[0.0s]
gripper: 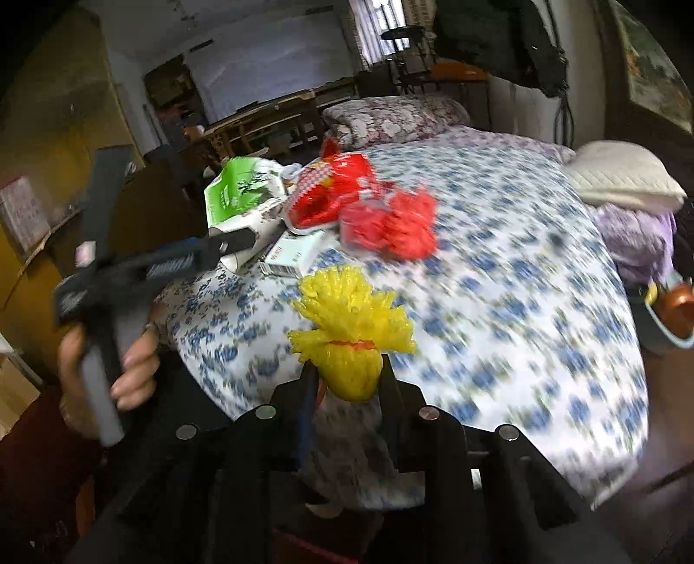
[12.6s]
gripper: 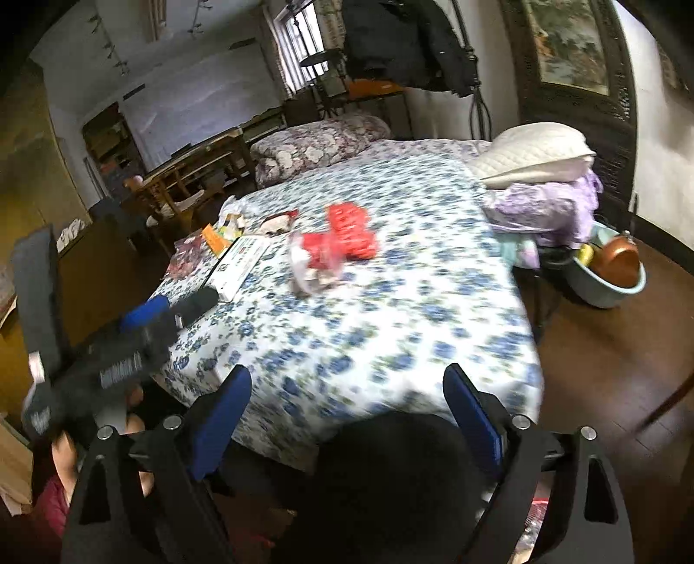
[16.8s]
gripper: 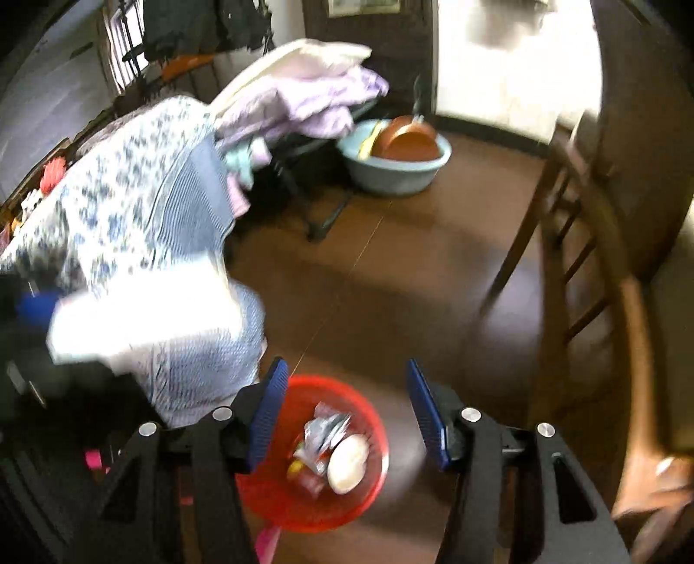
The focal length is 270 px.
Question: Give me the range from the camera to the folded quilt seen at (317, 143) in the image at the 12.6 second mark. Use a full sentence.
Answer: The folded quilt seen at (317, 143) in the image at the 12.6 second mark lies at roughly 131.4 centimetres from the camera.

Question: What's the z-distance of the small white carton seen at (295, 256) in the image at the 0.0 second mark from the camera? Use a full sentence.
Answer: The range from the camera to the small white carton seen at (295, 256) in the image at the 0.0 second mark is 22.7 centimetres.

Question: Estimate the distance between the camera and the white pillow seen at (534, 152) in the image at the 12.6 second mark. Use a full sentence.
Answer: From where the picture was taken, the white pillow seen at (534, 152) in the image at the 12.6 second mark is about 42.2 centimetres away.

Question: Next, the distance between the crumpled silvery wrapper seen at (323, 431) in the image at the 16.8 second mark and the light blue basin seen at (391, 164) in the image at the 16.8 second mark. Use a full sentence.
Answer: Going straight from the crumpled silvery wrapper seen at (323, 431) in the image at the 16.8 second mark to the light blue basin seen at (391, 164) in the image at the 16.8 second mark covers 70.2 centimetres.

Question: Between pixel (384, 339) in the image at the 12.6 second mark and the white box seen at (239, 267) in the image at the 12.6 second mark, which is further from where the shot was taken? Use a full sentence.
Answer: Given the white box seen at (239, 267) in the image at the 12.6 second mark and pixel (384, 339) in the image at the 12.6 second mark, the farther one from the lens is the white box seen at (239, 267) in the image at the 12.6 second mark.

